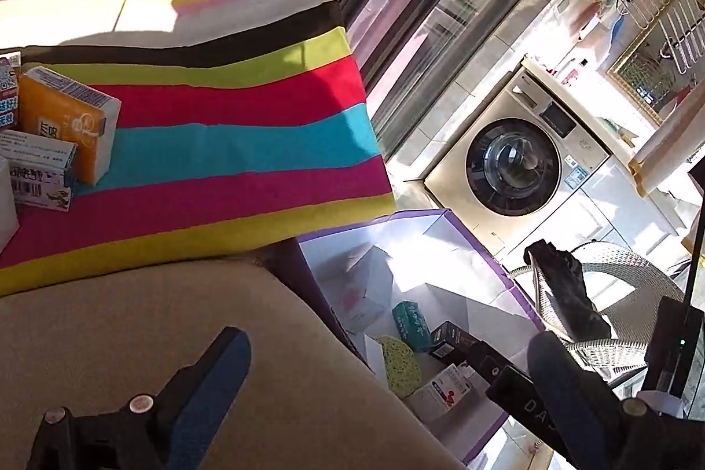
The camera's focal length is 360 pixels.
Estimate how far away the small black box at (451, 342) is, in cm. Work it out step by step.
Real span ≈ 5.1 cm
Endpoints: (440, 360), (460, 328)
Span in pixels = √((460 − 440)² + (360 − 328)²) = 38 px
Depth = focal length × real span ÷ span in pixels = 360 × 5.1 ÷ 38 = 48.3 cm
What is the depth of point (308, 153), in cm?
32.9
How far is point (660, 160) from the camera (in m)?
0.974
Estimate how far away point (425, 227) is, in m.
0.522
